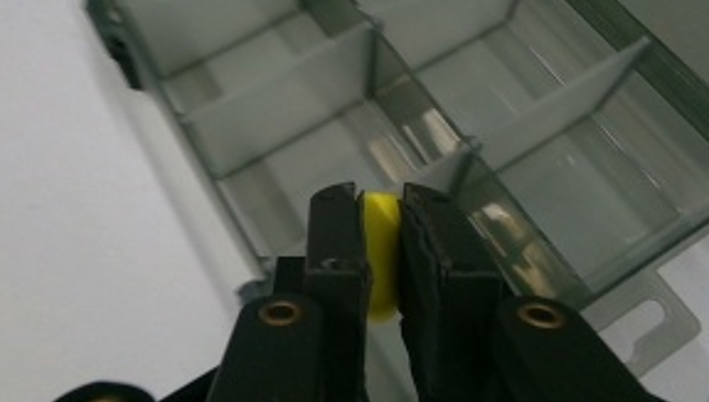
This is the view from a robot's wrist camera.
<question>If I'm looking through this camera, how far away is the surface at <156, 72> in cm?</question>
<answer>19.0 cm</answer>
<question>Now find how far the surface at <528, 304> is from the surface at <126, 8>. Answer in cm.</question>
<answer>15.1 cm</answer>
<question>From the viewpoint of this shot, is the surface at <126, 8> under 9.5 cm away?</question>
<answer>no</answer>
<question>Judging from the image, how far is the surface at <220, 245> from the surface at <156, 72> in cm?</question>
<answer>6.9 cm</answer>
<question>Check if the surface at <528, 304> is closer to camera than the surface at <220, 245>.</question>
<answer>yes</answer>
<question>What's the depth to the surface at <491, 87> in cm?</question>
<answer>19.7 cm</answer>
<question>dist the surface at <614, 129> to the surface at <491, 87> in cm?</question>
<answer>4.4 cm</answer>
